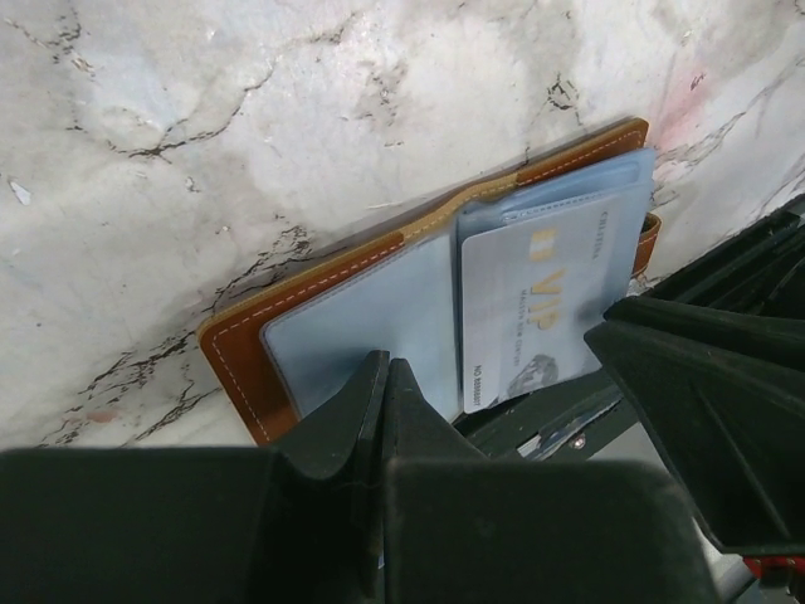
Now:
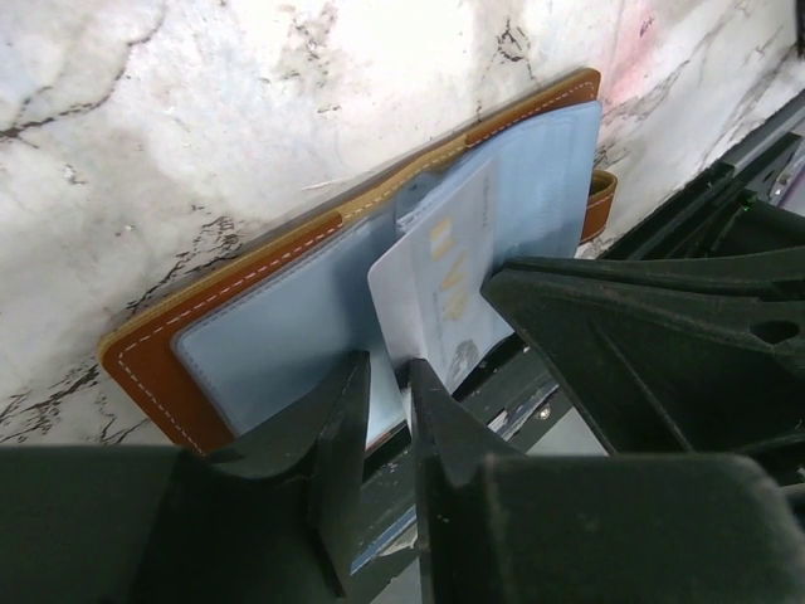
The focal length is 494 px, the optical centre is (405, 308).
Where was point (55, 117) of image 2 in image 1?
[186, 141]
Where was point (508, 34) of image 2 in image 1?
[558, 86]
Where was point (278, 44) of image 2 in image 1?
[357, 91]
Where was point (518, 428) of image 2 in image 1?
[551, 454]
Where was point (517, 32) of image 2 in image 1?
[567, 84]
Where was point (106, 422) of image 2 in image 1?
[186, 385]
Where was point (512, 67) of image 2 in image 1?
[561, 114]
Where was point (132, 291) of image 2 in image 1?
[221, 279]
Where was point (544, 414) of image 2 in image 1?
[578, 444]
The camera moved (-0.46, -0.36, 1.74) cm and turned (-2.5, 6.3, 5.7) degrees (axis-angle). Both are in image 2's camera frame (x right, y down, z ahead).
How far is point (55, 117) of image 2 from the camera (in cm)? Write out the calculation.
Same point in image 1: (186, 141)
Lens distortion: small
With the camera's turn undone = (186, 141) rotated by (2.5, -6.3, -5.7) degrees = (95, 133)
Parallax in x = 95 - 55 = 40 px
Pixels from centre = 95 - 405 = -310 px
Depth = (focal length · move right - pixels from centre · move ahead) / parallax = (494 · (-0.46) - (-310) · 1.74) / 40 = (-227.24 - (-539.4)) / 40 = 312.16 / 40 = 7.8 cm
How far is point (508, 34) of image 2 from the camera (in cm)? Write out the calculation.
Same point in image 1: (558, 86)
Lens distortion: small
With the camera's turn undone = (558, 86) rotated by (2.5, -6.3, -5.7) degrees = (479, 54)
Parallax in x = 479 - 508 = -29 px
Pixels from centre = 479 - 405 = 74 px
Depth = (focal length · move right - pixels from centre · move ahead) / parallax = (494 · (-0.46) - 74 · 1.74) / (-29) = (-227.24 - 128.76) / (-29) = -356 / (-29) = 12.3 cm
